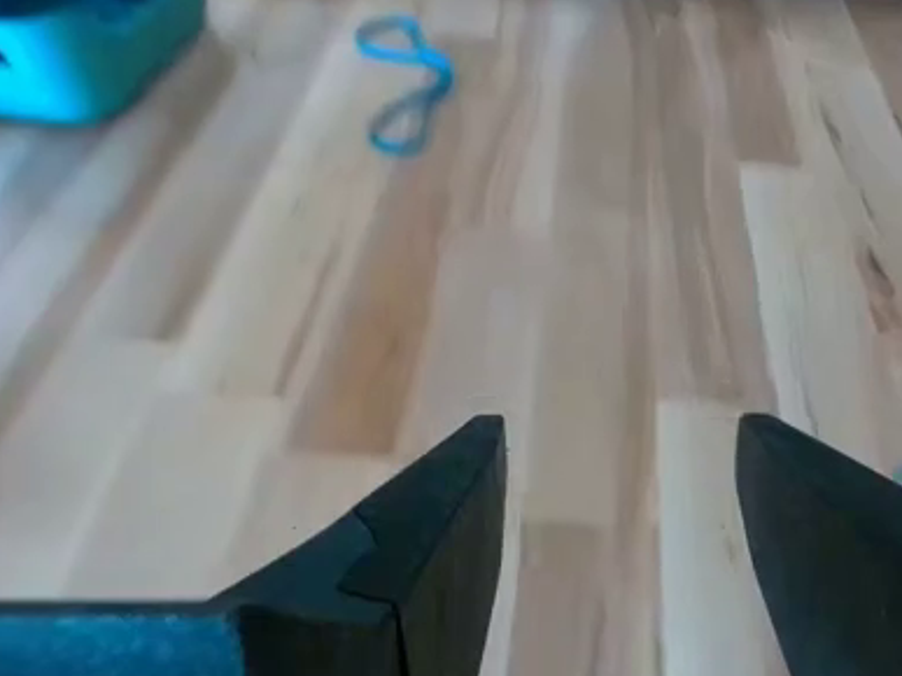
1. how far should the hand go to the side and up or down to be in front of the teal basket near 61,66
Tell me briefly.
Roughly 9.4 inches left and 1.9 inches up.
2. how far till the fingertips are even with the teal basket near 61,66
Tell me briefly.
10.3 inches.
